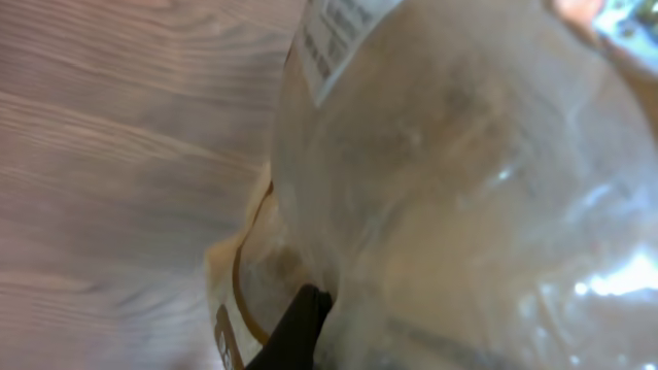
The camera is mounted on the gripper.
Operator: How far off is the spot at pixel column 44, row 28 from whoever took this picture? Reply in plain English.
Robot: I'd estimate 29.6 cm.
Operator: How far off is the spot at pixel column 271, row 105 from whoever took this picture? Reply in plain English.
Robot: I'd estimate 33.3 cm.
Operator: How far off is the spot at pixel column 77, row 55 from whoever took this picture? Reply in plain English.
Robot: I'd estimate 30.2 cm.
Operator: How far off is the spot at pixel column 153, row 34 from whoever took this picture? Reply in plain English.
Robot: I'd estimate 30.9 cm.
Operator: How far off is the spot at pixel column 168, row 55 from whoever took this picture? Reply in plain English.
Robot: I'd estimate 31.4 cm.
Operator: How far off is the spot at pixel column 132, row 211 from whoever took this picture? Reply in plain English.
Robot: I'd estimate 32.8 cm.
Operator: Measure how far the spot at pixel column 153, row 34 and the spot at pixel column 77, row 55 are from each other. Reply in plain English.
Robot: That's roughly 7.0 cm.
